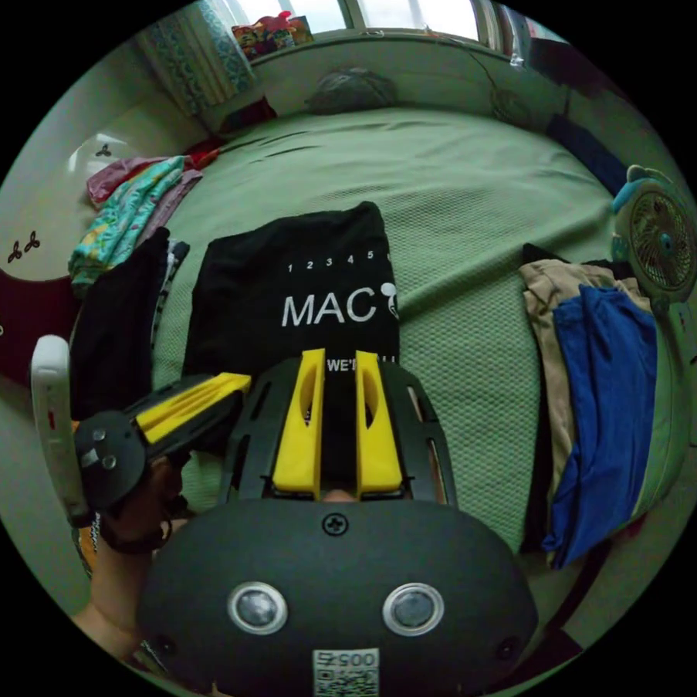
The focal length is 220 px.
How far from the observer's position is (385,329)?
0.738ft

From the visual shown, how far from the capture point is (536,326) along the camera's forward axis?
194 mm

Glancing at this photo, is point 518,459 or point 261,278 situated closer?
point 518,459

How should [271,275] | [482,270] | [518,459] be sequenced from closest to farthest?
[518,459] → [482,270] → [271,275]

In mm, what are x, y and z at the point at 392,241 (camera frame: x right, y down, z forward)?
(64, -155, 287)

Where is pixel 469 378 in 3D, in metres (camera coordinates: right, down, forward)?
(0.130, 0.031, 0.208)

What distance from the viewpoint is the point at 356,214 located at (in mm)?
271

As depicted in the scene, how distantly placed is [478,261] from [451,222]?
0.105 metres

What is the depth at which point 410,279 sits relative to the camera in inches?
10.10

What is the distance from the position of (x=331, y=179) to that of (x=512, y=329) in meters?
0.423

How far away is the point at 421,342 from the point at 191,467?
0.355 meters

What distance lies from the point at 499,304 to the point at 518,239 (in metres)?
0.140

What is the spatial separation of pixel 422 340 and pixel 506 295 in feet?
0.425

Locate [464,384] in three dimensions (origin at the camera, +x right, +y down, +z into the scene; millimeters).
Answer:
(123, 37, 208)

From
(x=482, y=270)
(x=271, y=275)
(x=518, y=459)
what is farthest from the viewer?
(x=271, y=275)

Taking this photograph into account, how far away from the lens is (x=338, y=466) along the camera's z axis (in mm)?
200

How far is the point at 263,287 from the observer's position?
0.863 feet

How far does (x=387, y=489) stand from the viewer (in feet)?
0.192

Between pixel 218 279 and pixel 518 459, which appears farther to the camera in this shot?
pixel 218 279

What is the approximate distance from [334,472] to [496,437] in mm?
175

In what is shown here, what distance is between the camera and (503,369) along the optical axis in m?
0.200

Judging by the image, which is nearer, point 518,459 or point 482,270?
point 518,459

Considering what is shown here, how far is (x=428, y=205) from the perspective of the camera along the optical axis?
29.4cm
